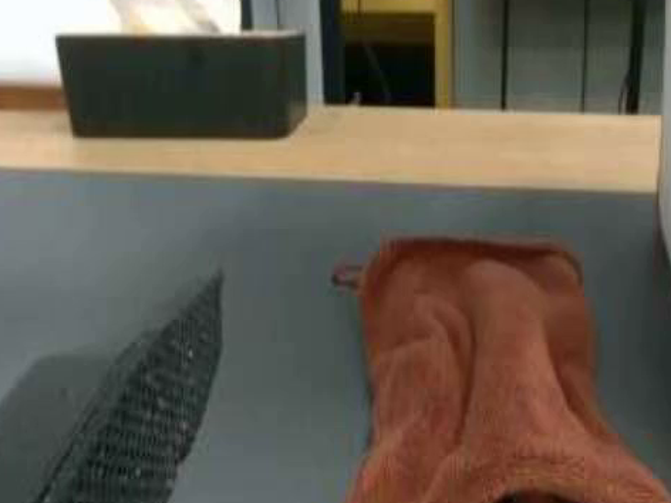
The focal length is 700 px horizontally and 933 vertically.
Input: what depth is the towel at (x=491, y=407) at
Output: 9.0 inches.
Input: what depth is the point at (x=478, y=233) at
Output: 18.8 inches.
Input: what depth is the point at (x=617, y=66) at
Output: 96.7 inches.
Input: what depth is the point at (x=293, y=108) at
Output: 30.3 inches.
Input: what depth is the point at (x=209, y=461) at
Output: 11.2 inches.
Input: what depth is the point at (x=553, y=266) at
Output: 14.0 inches.
